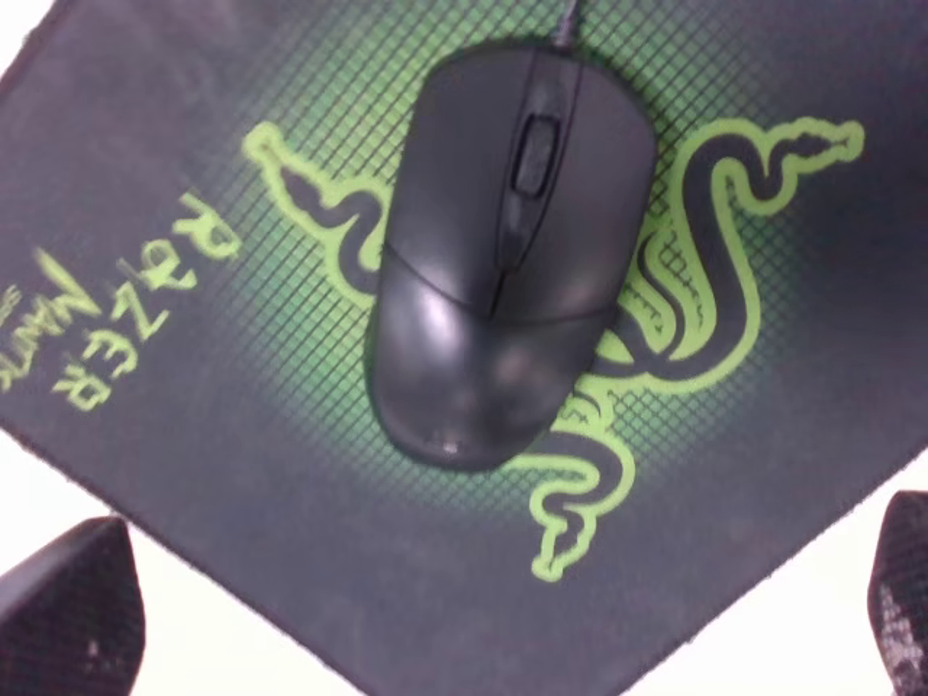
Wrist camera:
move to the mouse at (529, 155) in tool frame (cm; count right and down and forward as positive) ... (+1.0, -4.0, +9.5)
